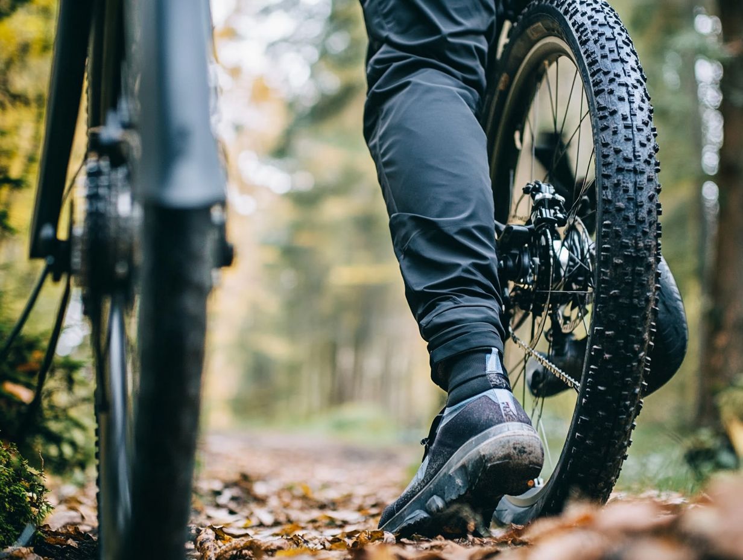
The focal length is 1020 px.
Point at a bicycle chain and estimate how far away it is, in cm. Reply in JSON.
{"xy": [547, 364], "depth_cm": 136.1}
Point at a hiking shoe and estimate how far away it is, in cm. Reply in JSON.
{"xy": [468, 467], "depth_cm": 119.1}
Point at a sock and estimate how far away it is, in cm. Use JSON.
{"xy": [474, 374], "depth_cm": 122.4}
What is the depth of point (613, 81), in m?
1.214
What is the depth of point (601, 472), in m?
1.183
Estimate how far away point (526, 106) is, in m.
1.577
